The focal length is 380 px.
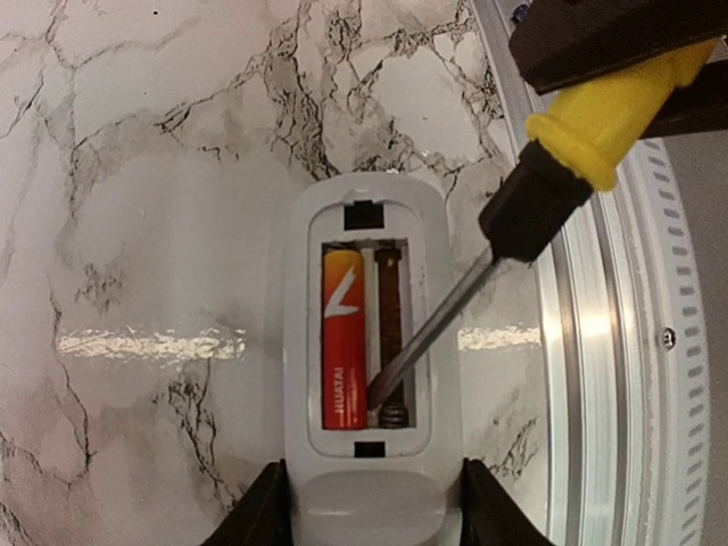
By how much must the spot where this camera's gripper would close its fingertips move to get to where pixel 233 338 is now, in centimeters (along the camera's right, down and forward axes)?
(-4.0, -3.7, 1.1)

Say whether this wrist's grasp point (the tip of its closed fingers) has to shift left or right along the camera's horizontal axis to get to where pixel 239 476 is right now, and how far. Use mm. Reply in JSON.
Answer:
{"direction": "left", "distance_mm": 38}

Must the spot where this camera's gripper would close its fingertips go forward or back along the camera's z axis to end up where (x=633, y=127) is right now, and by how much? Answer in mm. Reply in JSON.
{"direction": "back", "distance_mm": 46}

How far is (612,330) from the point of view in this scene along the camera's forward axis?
0.453 feet

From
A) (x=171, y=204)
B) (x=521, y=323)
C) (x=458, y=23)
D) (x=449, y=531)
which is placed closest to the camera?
(x=449, y=531)

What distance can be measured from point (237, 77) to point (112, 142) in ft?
0.164

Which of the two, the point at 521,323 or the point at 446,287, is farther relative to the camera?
the point at 521,323

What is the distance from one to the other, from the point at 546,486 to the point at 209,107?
180 millimetres

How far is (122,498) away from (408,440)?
0.087m

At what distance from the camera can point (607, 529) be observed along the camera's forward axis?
0.394 feet

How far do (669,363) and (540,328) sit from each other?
0.086 m

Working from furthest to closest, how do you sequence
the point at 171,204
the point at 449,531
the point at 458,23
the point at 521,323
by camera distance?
the point at 458,23 → the point at 521,323 → the point at 171,204 → the point at 449,531

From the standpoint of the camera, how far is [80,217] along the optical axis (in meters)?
0.098

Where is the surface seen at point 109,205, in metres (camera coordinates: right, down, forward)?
(-0.083, -0.024, 0.101)

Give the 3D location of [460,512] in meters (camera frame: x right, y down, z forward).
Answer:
(0.022, 0.056, 0.080)

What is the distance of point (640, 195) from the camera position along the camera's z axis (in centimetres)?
15.9

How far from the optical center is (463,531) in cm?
8.3

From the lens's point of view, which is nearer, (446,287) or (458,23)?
(446,287)

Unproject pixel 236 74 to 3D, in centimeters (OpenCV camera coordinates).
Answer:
(-4.9, -7.5, 12.0)

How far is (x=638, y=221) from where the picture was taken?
15.5cm

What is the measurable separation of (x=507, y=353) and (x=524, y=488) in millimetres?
50

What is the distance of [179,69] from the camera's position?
0.115 metres

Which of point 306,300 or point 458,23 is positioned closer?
point 306,300

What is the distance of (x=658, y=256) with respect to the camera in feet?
0.504

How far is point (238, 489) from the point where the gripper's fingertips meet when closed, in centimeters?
4.0

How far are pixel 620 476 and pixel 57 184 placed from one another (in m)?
0.243

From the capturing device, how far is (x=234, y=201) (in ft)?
0.366
